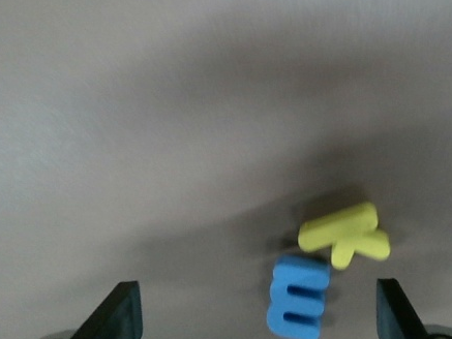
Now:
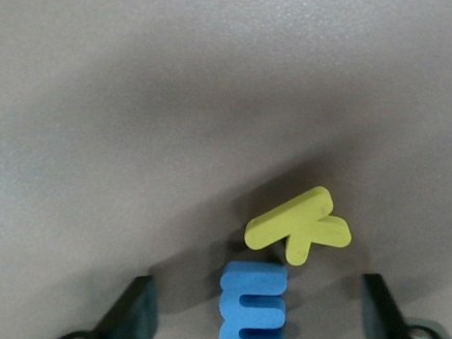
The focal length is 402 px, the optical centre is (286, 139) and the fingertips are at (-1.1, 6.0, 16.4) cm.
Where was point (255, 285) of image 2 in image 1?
[301, 278]
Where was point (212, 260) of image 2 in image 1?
[267, 251]
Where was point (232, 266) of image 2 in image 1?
[283, 259]
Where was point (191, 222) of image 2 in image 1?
[252, 220]
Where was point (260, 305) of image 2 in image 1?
[303, 295]
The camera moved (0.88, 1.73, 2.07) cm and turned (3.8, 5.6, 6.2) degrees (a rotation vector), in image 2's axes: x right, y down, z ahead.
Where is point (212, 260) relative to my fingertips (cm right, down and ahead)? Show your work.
Same point in image 1: (267, 251)
Lens distortion: small
With the camera's turn undone = (267, 251) rotated by (-3.8, -5.6, -6.2) degrees = (241, 285)
Disparity in x = 241 − 212 = 29 px
Pixels from centre = 241 − 286 = -45 px
Depth = (focal length × move right − pixels from centre × move ahead) / disparity = (402 × 0.88 − (-45) × 2.07) / 29 = (353.76 − (-93.15)) / 29 = 446.91 / 29 = 15.4 cm
Right of the camera = (x − centre x) × depth / focal length = (212 − 286) × 15.4 / 402 = -2.8 cm
Down from the camera = (y − centre y) × depth / focal length = (260 − 139) × 15.4 / 402 = 4.6 cm
From the fingertips = (right, down, depth) − fingertips = (-2.8, 4.6, 15.4) − (-1.1, 6.0, 16.4) = (-1.7, -1.4, -1.0) cm
Between the fingers? maybe
